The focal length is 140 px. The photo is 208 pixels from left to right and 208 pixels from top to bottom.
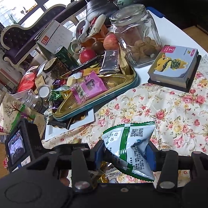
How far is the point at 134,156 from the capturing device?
113 mm

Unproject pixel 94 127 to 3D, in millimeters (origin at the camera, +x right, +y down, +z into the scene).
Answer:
(-27, 70, 424)

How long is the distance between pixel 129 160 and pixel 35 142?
0.15 metres

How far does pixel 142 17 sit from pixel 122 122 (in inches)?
12.00

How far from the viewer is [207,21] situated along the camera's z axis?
2.075 ft

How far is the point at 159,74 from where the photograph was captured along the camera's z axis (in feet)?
1.20

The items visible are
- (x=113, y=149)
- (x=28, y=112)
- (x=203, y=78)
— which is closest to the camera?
(x=113, y=149)

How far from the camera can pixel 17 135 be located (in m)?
0.20

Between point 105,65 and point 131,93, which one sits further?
point 105,65

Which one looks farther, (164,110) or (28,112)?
(28,112)

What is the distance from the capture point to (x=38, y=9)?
218.9 cm

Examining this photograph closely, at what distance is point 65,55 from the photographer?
0.60 metres

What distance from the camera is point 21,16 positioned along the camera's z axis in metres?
2.20

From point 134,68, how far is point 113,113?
0.18m

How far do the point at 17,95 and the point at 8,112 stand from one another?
0.12 m

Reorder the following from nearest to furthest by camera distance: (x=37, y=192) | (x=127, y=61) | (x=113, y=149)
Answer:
(x=37, y=192) < (x=113, y=149) < (x=127, y=61)

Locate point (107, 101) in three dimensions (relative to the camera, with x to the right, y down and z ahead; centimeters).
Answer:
(1.1, -0.7, 44.5)

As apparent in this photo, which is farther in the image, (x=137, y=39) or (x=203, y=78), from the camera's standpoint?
(x=137, y=39)

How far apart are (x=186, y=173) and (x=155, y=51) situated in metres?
0.36

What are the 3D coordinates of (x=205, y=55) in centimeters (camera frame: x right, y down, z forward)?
(30.2, -15.5, 34.5)

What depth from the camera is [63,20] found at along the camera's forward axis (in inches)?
77.78

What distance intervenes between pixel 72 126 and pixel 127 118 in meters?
0.19

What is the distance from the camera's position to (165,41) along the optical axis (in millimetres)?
485
